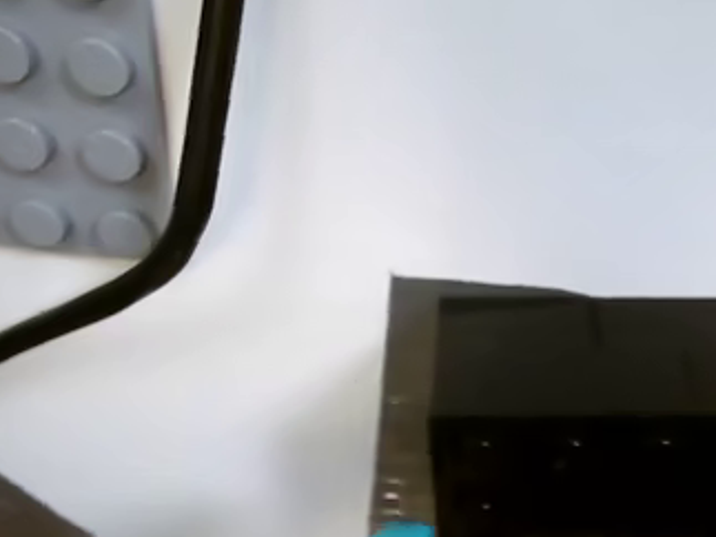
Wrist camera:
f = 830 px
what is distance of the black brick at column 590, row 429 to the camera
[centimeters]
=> 6.9 cm
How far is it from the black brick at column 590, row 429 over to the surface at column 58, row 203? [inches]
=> 2.1 in
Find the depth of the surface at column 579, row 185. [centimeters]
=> 8.1 cm
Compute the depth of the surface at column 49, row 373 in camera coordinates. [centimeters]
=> 9.7 cm
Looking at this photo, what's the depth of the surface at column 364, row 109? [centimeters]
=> 8.0 cm
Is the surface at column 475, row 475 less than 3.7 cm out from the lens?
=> Nope
